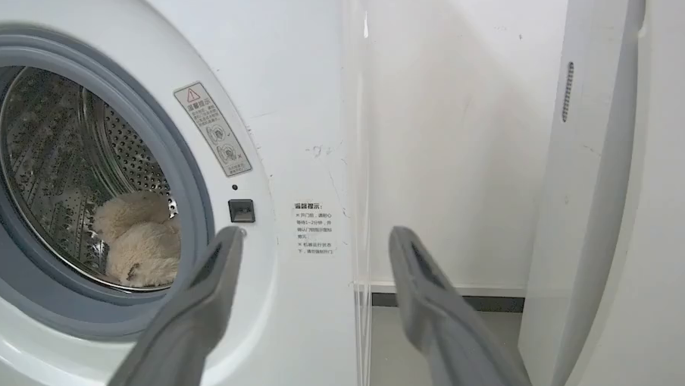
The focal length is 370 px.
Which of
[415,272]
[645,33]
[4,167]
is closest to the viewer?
[415,272]

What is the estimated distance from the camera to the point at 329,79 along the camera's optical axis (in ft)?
0.88

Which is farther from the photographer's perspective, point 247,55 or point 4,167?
point 4,167

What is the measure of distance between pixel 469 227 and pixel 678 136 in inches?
19.44

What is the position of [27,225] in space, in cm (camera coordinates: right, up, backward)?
(-43.6, -4.4, -47.4)

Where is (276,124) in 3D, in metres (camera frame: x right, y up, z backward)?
(-0.050, 0.051, -0.282)

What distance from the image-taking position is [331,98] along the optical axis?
27.2 centimetres

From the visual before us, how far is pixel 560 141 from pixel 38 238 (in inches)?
30.10

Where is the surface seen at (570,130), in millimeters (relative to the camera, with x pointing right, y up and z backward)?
(313, 85, -545)

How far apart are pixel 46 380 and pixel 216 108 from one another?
437mm

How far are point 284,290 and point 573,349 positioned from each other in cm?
48.4

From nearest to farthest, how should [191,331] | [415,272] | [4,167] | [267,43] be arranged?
1. [191,331]
2. [415,272]
3. [267,43]
4. [4,167]

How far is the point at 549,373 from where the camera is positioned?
0.60 metres

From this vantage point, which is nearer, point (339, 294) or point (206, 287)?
point (206, 287)

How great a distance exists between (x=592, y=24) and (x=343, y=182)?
0.41 metres

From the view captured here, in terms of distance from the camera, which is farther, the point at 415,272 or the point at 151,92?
the point at 151,92

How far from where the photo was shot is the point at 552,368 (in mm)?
595

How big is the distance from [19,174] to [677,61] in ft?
2.52

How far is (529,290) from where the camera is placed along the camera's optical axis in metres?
0.70

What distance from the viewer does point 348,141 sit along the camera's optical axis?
0.29 meters

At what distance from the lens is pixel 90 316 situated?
0.43 meters

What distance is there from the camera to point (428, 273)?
0.322 ft

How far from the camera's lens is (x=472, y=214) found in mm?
864
